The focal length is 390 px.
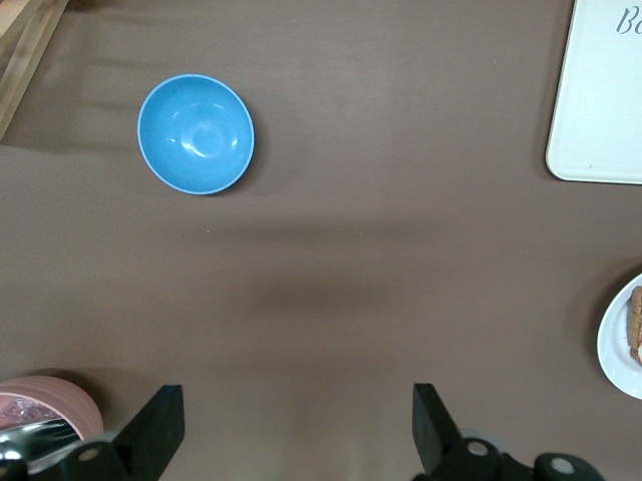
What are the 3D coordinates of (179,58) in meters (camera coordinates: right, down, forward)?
(-0.177, -0.227, 0.469)

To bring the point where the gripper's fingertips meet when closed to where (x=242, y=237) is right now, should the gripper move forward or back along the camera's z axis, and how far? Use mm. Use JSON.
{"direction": "forward", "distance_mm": 363}

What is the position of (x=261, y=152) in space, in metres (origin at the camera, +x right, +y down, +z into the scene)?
(-0.081, -0.118, 0.499)

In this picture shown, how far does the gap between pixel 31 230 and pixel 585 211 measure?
2.467 ft

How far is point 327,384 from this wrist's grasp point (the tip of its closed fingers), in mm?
448

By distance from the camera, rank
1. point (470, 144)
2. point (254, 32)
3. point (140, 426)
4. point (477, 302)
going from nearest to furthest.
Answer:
point (140, 426) → point (254, 32) → point (470, 144) → point (477, 302)

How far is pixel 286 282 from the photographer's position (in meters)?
0.544

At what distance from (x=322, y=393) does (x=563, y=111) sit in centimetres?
50.9

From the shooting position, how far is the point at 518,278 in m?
0.546

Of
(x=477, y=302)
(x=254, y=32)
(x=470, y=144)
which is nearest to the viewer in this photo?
(x=254, y=32)

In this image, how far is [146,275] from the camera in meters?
0.540

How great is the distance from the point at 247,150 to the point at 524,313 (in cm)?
44.7

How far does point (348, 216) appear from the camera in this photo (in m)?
0.521

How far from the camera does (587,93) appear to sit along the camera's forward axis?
482mm

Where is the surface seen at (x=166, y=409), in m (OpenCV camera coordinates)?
(-0.055, 0.057, 0.134)

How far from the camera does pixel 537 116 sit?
0.490 meters

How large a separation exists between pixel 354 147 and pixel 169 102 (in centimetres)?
22.8

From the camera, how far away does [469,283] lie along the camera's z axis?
0.547m

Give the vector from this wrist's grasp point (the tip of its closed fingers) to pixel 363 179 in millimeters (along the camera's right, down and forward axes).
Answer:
(62, -147, 344)

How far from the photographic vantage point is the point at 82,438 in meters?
0.490

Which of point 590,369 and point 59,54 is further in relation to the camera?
point 590,369

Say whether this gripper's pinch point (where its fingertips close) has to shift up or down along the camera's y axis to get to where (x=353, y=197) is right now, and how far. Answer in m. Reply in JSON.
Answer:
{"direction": "up", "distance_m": 0.124}

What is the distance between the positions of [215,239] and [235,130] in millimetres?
148

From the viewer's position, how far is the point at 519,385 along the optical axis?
1.937 feet

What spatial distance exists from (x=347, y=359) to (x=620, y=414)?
442mm

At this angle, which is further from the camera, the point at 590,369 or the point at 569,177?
the point at 590,369

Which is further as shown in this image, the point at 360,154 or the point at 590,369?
the point at 590,369
